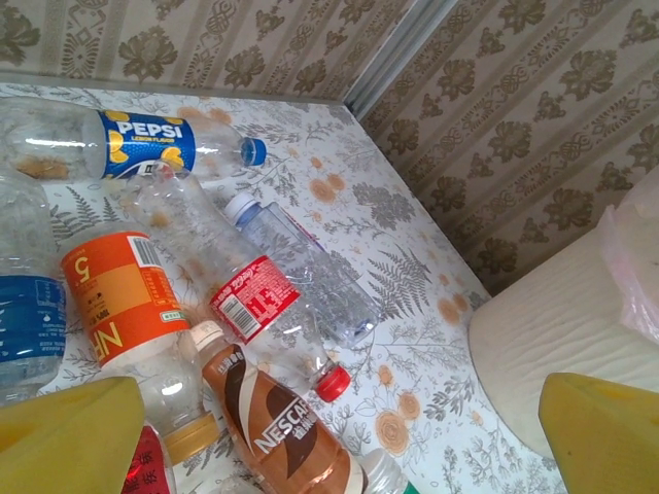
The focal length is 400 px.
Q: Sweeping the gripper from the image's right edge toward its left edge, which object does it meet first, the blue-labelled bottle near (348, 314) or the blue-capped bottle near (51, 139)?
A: The blue-labelled bottle
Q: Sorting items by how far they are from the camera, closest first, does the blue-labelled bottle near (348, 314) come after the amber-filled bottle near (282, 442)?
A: Yes
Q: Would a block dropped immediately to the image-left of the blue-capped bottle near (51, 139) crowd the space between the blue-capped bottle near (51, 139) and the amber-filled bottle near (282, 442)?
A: No
